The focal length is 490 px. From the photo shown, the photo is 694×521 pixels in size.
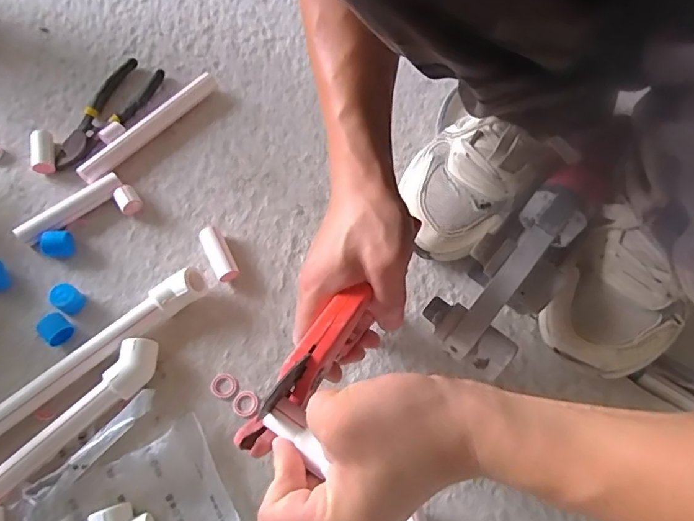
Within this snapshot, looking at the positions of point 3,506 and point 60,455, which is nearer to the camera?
point 3,506

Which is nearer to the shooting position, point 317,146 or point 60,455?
point 60,455

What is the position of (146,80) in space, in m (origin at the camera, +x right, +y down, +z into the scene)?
(-0.229, -0.205, 0.558)

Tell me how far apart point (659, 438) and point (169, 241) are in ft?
1.359

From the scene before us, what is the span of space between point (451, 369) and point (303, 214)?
0.681 feet

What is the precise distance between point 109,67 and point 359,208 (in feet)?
1.337

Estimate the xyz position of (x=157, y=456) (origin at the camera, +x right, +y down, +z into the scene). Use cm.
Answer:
(-15.1, 15.5, 38.8)

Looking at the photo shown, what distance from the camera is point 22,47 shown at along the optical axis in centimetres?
57.6

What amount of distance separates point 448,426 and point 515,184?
0.283m

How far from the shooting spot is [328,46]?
0.357m

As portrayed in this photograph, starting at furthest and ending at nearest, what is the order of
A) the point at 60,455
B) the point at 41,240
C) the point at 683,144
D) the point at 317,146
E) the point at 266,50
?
the point at 266,50
the point at 317,146
the point at 41,240
the point at 60,455
the point at 683,144

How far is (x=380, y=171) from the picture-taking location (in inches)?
13.75

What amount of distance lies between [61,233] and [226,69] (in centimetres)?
27.0

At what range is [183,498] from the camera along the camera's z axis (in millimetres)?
381

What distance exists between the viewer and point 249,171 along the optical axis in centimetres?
52.2

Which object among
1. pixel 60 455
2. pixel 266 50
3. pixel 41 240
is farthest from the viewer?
pixel 266 50

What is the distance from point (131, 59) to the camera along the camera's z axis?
0.572m

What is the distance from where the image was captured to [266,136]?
544 mm

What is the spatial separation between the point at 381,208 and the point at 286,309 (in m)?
0.162

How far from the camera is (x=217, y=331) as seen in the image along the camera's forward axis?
1.450 ft

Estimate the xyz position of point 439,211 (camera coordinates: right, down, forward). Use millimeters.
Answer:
(86, -46, 463)

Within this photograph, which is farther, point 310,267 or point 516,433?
point 310,267

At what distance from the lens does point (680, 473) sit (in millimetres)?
220
